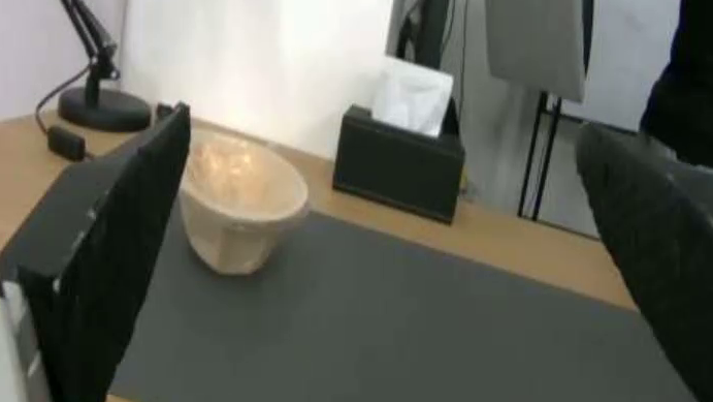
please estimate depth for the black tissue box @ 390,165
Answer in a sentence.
The z-distance from the camera to the black tissue box @ 390,165 is 0.780 m.
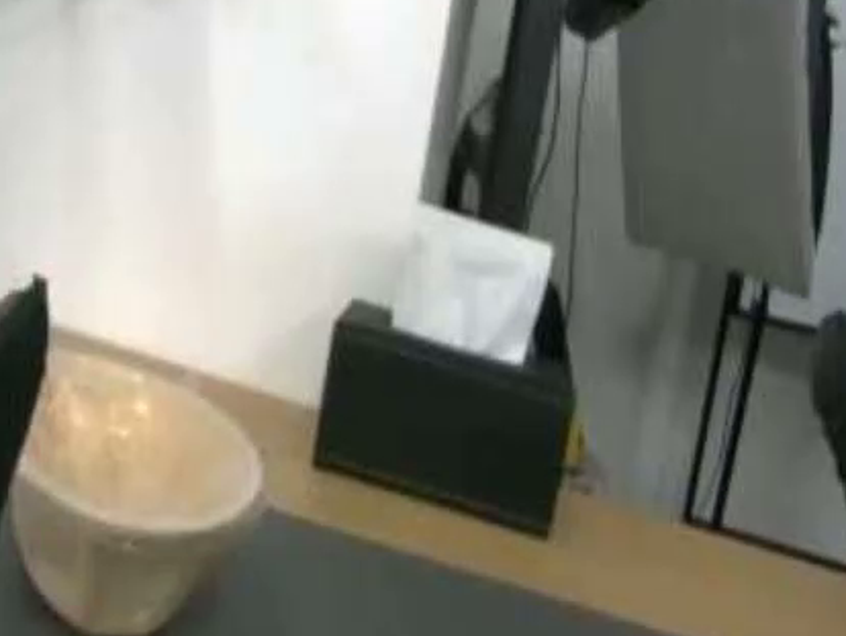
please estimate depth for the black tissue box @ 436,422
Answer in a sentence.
The z-distance from the camera to the black tissue box @ 436,422 is 0.782 m.
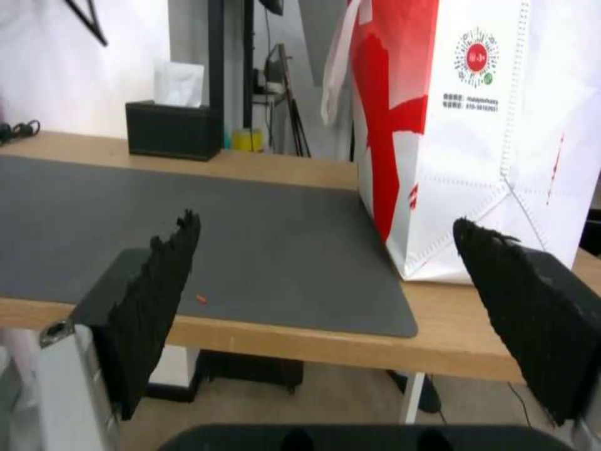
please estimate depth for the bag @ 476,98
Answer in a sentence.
The z-distance from the camera to the bag @ 476,98 is 0.313 m.
